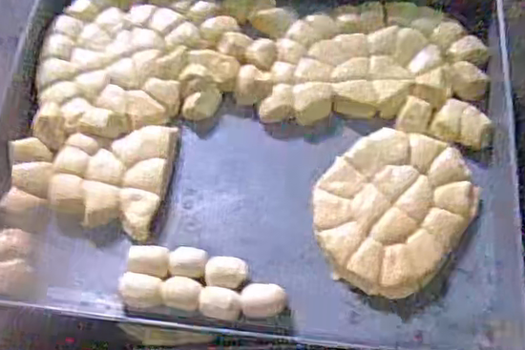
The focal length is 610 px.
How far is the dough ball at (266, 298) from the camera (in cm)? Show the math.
Opposite edges: (238, 300), (287, 300)
Physical size ≈ 4.6 cm
Apparent size = 287 - 238 = 49 px
Depth = focal length · physical size / apparent size = 610 · 4.6 / 49 = 57.3 cm
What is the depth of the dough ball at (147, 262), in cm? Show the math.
Opposite edges: (125, 262), (168, 262)
Physical size ≈ 4.2 cm
Apparent size = 168 - 125 = 43 px
Depth = focal length · physical size / apparent size = 610 · 4.2 / 43 = 59.6 cm
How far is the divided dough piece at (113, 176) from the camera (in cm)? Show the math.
Opposite edges: (48, 183), (169, 183)
Physical size ≈ 12.6 cm
Apparent size = 169 - 48 = 121 px
Depth = focal length · physical size / apparent size = 610 · 12.6 / 121 = 63.5 cm
